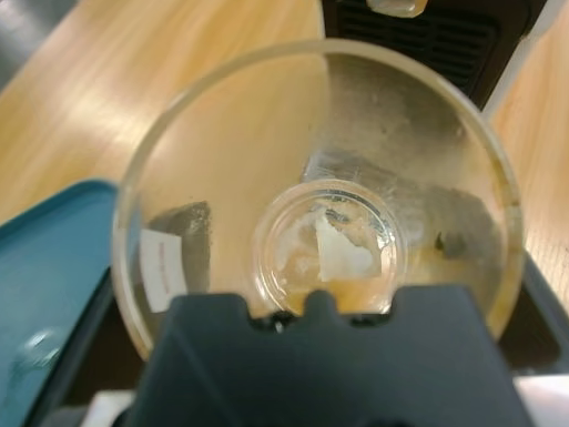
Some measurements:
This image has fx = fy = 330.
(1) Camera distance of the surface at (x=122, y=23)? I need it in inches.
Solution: 13.4 in.
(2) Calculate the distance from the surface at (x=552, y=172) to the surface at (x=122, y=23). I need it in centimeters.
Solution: 39.6 cm.
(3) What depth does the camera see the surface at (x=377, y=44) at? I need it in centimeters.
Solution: 15.2 cm.
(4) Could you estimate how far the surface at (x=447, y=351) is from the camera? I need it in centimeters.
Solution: 4.5 cm.
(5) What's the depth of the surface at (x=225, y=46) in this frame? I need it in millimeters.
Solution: 305 mm.
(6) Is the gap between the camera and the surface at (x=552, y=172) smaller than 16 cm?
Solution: No.
